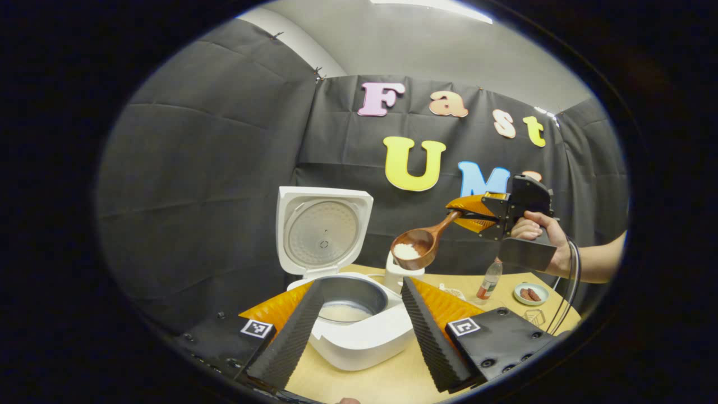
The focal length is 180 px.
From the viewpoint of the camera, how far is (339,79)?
103.6 centimetres

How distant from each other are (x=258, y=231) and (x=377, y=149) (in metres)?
0.838

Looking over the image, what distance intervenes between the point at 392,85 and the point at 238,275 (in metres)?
1.617

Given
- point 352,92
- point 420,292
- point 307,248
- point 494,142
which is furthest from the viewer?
point 352,92

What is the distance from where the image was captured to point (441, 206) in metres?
0.934

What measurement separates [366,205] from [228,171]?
0.662 metres

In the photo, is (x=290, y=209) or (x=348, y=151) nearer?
(x=290, y=209)

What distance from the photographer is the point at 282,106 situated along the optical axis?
84.5cm

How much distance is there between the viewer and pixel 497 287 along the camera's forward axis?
23.34 inches

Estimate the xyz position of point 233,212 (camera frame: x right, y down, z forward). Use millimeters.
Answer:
(-594, 44, 696)

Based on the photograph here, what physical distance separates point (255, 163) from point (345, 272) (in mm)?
729

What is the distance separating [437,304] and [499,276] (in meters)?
0.655

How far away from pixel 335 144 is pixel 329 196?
2.427ft

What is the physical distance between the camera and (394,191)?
3.194ft

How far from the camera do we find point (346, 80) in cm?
102.6

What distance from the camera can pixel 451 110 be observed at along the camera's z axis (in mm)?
884

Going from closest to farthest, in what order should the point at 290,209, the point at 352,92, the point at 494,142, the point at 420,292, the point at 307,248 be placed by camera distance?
the point at 420,292, the point at 290,209, the point at 307,248, the point at 494,142, the point at 352,92

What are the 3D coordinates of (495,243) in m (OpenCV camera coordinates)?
(0.831, 0.274, 0.836)

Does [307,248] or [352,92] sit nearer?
[307,248]

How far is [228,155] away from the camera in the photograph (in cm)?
63.2

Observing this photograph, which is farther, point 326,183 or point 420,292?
point 326,183

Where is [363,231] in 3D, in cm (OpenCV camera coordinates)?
(1.3, 9.1, 51.9)

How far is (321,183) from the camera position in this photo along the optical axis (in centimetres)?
104.4
